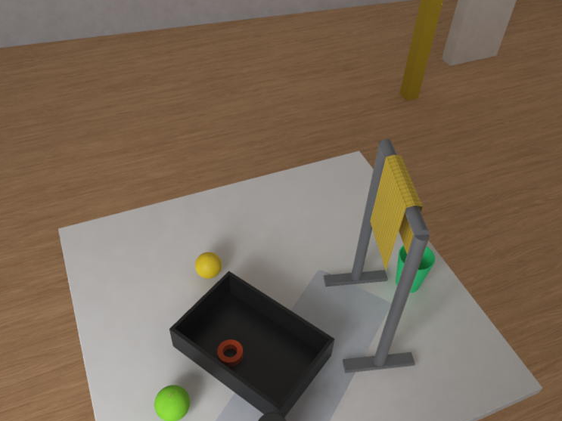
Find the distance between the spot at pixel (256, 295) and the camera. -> 1.28 m.
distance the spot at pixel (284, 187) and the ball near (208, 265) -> 0.40 m.
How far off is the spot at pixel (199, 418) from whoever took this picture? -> 1.13 m.
